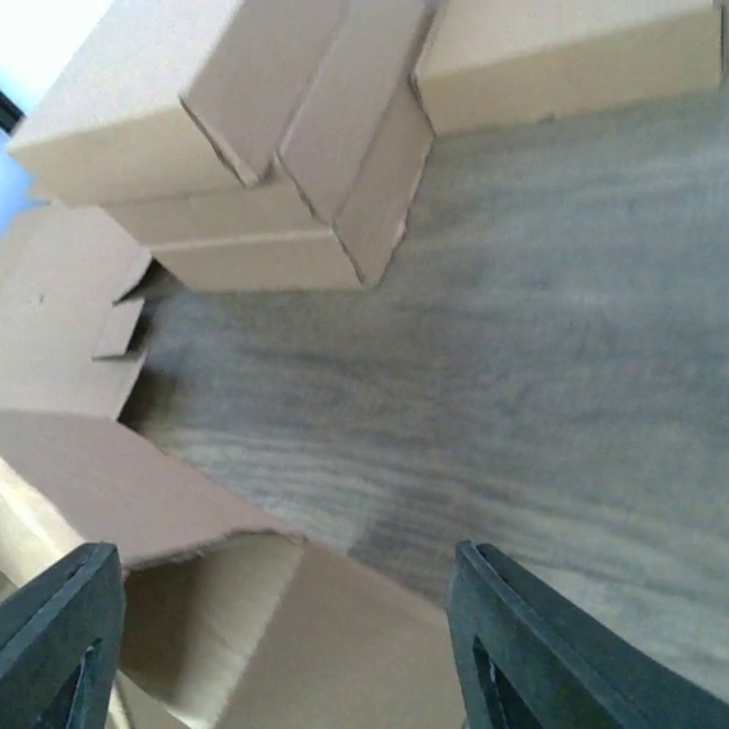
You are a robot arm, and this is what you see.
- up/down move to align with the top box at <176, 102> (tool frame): 0.07 m up
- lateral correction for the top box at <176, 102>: 0.05 m to the left
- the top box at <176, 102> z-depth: 0.29 m
